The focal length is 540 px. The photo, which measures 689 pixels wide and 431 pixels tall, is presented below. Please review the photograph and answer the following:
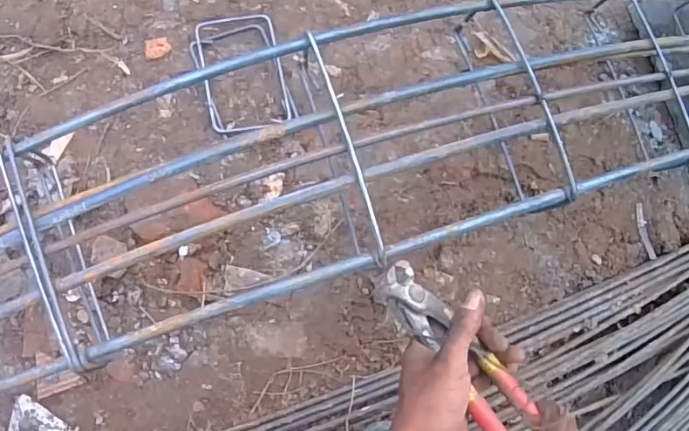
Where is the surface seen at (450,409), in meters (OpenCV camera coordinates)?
(0.073, 0.121, 0.329)

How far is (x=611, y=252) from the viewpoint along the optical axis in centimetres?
68.8

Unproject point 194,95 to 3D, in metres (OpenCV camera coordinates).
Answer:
(-0.170, -0.147, 0.615)

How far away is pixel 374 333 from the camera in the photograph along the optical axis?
61.6 centimetres

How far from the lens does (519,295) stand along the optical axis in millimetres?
646

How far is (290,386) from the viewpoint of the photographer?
0.582 m

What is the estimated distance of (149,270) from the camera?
22.62 inches

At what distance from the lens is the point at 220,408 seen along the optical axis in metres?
0.562

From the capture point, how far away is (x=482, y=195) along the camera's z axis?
66.1cm

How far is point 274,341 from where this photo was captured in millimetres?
592

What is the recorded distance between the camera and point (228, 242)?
0.594 metres

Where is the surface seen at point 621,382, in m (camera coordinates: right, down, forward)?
(0.407, 0.205, 0.670)
